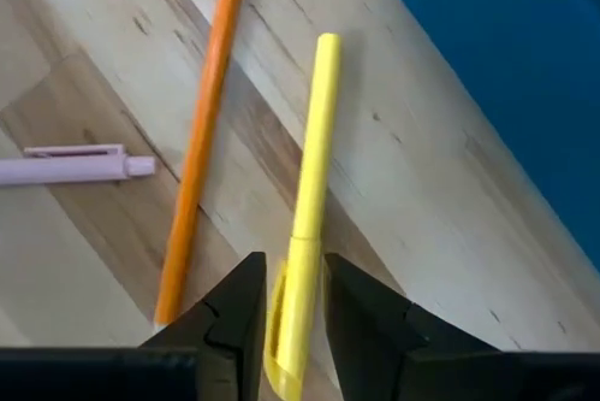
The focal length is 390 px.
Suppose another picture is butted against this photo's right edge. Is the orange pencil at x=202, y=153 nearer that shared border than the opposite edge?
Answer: no
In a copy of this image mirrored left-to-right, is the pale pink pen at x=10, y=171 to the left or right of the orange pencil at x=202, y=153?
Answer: right
